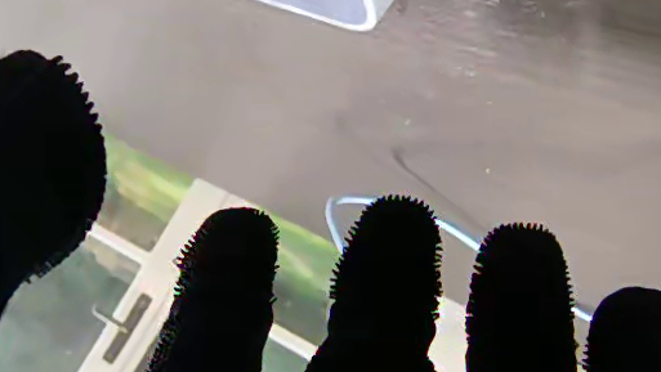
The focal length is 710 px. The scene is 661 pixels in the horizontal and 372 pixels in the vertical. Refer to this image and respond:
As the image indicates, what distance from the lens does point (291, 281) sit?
23.59 inches

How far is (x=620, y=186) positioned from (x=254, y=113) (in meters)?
0.196

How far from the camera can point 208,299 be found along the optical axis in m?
0.113

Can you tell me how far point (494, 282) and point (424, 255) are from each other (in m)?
0.014

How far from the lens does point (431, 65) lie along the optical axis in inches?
7.75

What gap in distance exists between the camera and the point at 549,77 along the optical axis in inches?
6.63

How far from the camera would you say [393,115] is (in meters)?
0.246

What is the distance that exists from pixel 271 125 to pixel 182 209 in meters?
0.319

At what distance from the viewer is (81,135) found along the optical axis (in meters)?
0.084

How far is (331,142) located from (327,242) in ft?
0.910

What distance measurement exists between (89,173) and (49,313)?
668 millimetres

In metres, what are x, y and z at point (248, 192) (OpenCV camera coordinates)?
(-0.070, 0.005, 0.592)

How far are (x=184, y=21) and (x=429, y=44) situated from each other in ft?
0.419

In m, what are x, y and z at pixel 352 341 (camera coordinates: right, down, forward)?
(0.003, 0.023, 0.104)

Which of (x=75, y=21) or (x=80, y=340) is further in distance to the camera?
(x=80, y=340)

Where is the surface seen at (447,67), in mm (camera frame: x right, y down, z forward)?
(32, -32, 193)

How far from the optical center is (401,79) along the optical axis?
21.4 centimetres

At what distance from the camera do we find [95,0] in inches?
12.53

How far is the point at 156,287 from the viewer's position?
635 millimetres
